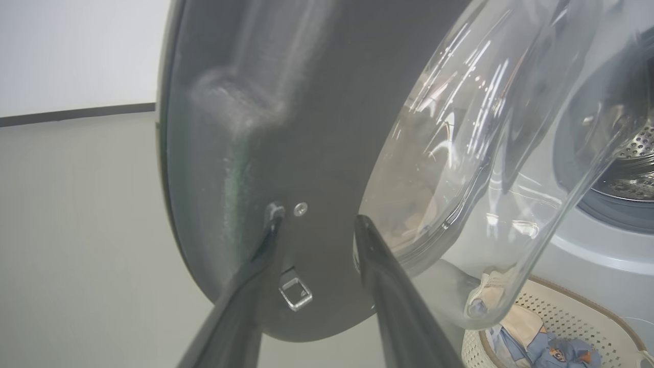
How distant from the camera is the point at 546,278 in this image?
0.487 meters

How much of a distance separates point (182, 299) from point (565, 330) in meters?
0.813

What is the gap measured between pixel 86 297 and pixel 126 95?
0.935 m

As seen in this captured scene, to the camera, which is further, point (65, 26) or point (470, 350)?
point (65, 26)

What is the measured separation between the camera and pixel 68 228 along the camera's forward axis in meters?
0.663

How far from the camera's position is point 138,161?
0.909m

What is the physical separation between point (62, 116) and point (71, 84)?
163 mm

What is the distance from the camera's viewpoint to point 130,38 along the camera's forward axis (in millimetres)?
989

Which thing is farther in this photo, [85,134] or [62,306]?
[85,134]

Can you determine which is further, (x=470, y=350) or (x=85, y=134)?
(x=85, y=134)

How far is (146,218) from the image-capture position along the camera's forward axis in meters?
0.717

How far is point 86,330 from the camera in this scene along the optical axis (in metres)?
0.482

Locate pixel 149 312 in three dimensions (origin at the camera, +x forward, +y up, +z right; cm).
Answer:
(52.2, -29.1, -37.6)

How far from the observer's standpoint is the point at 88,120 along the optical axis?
3.670ft

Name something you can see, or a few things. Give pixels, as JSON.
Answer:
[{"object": "small metal latch", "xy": [295, 295]}]

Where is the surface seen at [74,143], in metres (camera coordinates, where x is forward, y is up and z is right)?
(0.976, 0.134, -1.019)

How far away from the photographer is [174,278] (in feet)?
1.907

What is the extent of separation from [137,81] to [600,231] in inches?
61.76
